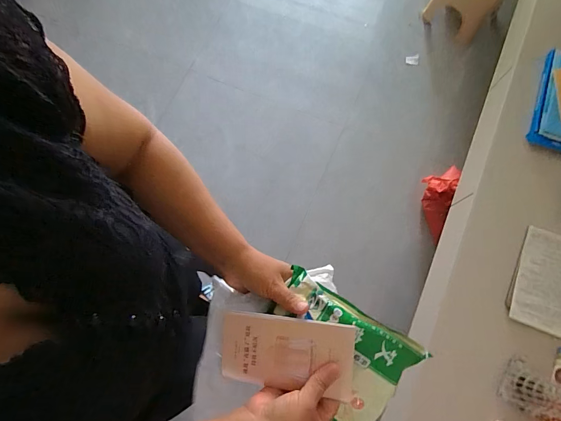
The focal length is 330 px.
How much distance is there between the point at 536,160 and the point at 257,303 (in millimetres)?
1059

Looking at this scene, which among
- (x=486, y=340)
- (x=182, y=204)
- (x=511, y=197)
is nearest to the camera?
(x=182, y=204)

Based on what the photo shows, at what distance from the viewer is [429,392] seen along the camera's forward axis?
3.009 ft

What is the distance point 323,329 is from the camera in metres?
0.385

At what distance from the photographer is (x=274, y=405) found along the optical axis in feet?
1.185

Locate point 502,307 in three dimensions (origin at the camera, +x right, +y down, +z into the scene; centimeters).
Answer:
(60.1, 26.2, 88.2)

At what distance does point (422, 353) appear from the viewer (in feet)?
1.301

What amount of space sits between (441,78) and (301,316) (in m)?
1.673

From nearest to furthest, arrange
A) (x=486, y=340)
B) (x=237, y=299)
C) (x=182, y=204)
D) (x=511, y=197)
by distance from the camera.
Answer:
(x=182, y=204) < (x=237, y=299) < (x=486, y=340) < (x=511, y=197)

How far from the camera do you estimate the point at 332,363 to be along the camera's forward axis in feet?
1.225

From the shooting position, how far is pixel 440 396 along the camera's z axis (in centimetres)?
89.9

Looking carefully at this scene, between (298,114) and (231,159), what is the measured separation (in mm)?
420

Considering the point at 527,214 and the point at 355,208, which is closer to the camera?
the point at 527,214

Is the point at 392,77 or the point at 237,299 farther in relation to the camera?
the point at 392,77

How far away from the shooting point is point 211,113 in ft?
5.492

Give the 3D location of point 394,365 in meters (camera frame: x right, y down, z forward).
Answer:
(0.137, 0.186, 0.390)

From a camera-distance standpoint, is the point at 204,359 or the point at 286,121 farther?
the point at 286,121

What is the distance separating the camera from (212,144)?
1662 millimetres

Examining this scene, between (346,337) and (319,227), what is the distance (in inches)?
47.82

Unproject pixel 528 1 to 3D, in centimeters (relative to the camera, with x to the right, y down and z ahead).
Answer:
(91.2, -77.1, 119.7)

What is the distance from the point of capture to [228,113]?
167.5cm

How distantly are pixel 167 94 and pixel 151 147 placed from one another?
1.478m

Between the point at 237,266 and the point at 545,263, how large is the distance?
920mm
